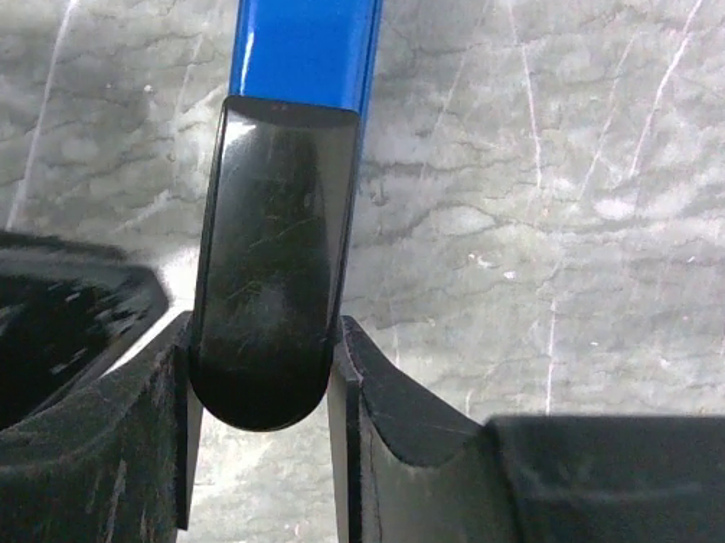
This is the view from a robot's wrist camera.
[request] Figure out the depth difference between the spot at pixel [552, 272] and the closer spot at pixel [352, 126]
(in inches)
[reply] Around 2.4 in
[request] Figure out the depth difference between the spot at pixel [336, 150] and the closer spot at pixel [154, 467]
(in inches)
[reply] Around 0.8 in
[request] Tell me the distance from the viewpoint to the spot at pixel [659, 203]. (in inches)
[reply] Around 6.7 in
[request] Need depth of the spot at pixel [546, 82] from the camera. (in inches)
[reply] Around 6.3 in
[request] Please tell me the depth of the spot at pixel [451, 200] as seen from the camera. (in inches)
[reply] Around 6.6 in
